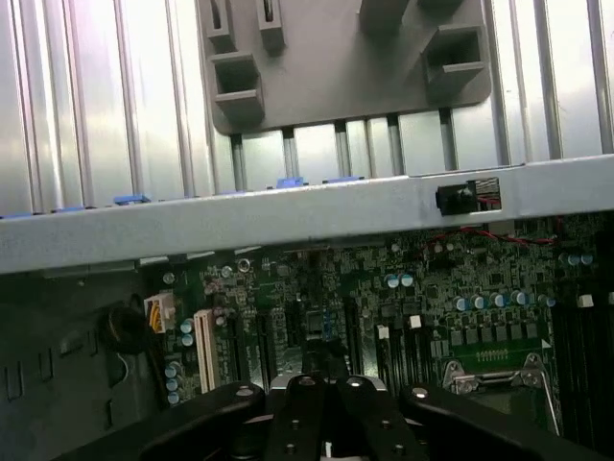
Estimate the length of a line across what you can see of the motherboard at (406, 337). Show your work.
Real size: about 27.4 cm
Opposite edges: (164, 359), (551, 324)
Size in the image = sqrt((551 - 164)^2 + (359 - 324)^2) = 389 px
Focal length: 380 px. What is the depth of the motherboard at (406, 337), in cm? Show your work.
Depth = focal length * real size / size in the image = 380 * 27.4 / 389 = 26.8 cm
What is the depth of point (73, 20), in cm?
28.8
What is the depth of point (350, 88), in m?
0.281
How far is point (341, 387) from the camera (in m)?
0.110
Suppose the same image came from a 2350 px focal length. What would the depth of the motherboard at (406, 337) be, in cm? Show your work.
Depth = focal length * real size / size in the image = 2350 * 27.4 / 389 = 165.5 cm
